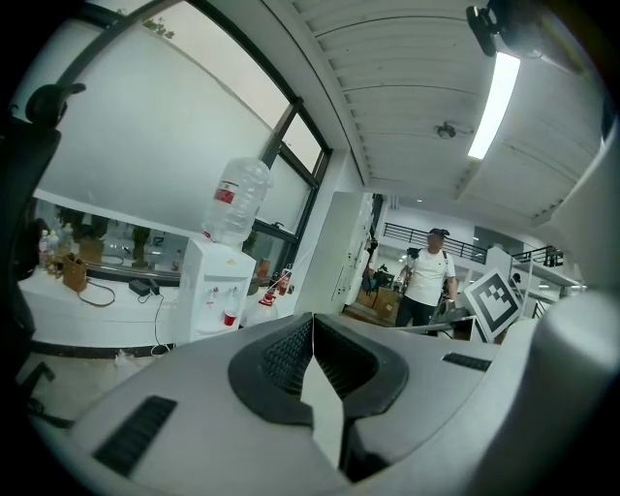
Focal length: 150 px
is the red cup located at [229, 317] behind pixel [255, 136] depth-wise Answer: No
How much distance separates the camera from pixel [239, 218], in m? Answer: 0.674 meters.
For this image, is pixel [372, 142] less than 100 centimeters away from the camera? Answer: No
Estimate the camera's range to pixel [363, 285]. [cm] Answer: Depth: 285.3 centimeters.
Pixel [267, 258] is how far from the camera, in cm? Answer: Estimated at 190.3 centimeters.
